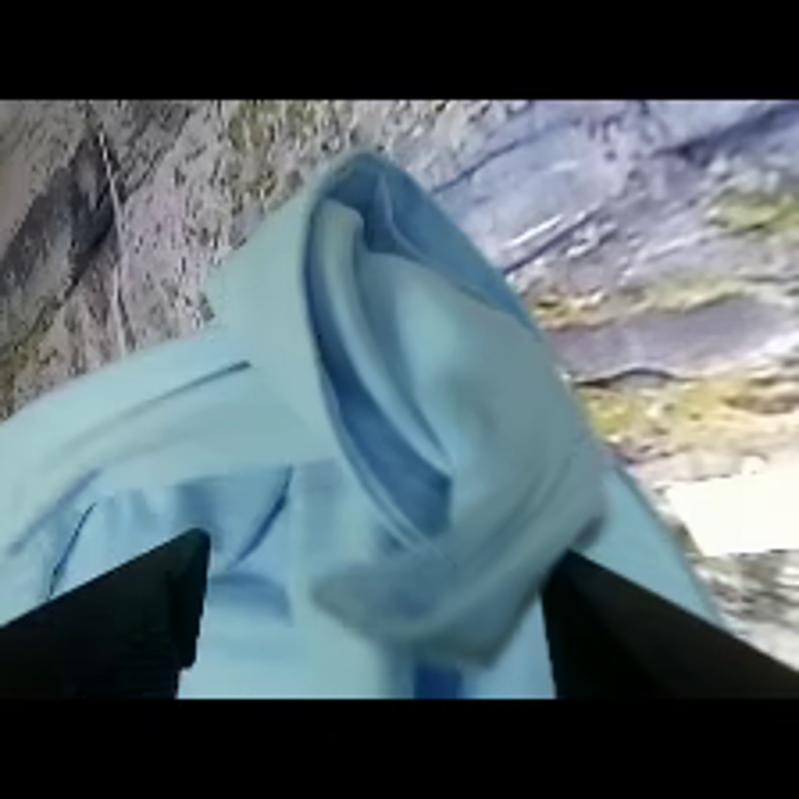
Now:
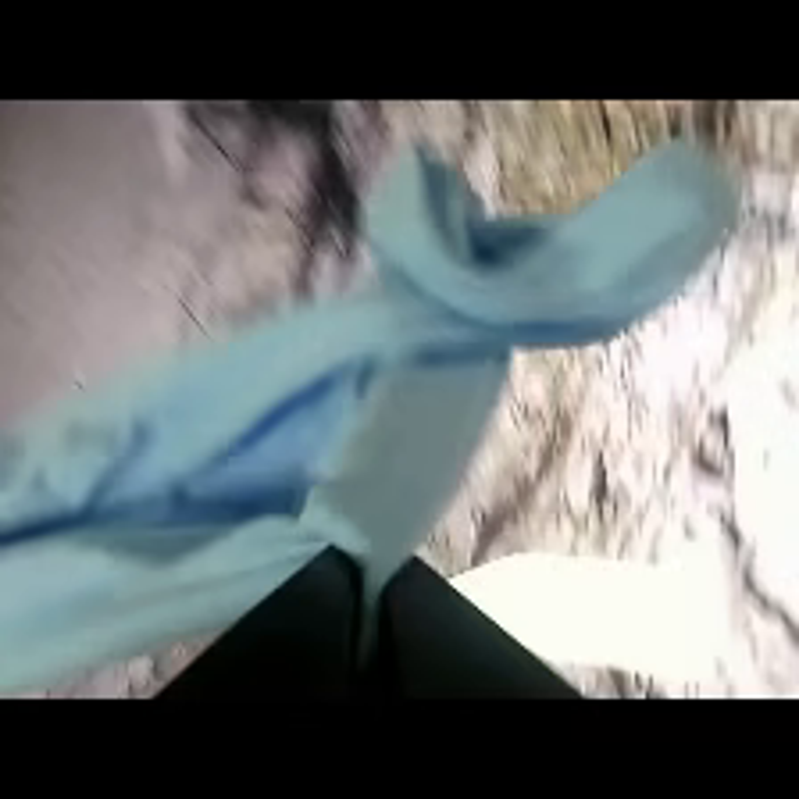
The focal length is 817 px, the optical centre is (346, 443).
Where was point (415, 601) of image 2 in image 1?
on the gripper
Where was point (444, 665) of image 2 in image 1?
on the gripper
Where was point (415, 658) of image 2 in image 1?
on the gripper
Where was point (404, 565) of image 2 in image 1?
on the gripper
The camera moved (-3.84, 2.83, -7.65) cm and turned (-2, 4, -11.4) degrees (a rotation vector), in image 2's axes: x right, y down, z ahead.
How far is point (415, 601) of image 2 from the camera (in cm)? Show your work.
Match in image 1: it moves with the camera, so can't triangulate
Depth by eye ≈ 12.8 cm
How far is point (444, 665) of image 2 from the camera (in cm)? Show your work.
Match in image 1: it moves with the camera, so can't triangulate
Depth by eye ≈ 10.6 cm
